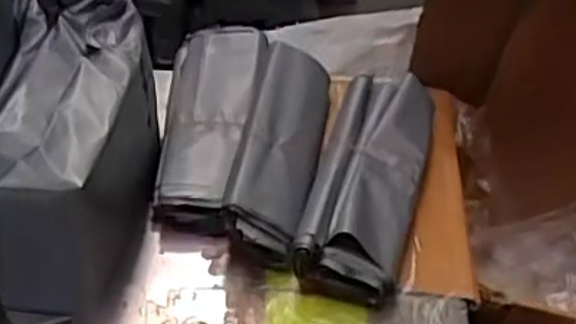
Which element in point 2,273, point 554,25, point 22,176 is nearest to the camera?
point 22,176

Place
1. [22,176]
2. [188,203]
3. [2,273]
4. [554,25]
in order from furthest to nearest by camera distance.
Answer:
[554,25] → [188,203] → [2,273] → [22,176]

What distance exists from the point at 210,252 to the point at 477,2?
0.912 feet

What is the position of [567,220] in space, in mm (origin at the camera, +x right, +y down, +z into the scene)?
(262, 54, 802)

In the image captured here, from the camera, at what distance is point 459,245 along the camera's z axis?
0.67m

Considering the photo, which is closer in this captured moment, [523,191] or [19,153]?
[19,153]

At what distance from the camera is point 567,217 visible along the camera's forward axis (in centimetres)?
80.1

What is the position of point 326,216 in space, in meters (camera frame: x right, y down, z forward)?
(0.025, 0.036, 0.568)

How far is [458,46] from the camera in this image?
683 millimetres

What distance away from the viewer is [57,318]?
57.2 centimetres

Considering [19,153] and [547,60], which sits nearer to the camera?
[19,153]

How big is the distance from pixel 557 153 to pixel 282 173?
0.27 meters

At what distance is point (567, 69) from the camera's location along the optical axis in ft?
2.30

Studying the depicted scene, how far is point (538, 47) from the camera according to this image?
0.69m

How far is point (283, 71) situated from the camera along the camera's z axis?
0.64 m

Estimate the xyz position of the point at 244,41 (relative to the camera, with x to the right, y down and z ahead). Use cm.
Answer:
(-3.6, -9.9, 69.0)

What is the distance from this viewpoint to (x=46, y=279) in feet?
1.86

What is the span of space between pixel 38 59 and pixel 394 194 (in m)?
0.27

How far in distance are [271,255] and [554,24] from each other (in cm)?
29.7

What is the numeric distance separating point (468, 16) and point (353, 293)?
0.24 metres

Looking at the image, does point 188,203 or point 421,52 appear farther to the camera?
point 421,52

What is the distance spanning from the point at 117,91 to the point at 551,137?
14.89 inches

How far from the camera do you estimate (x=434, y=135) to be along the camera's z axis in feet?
2.13
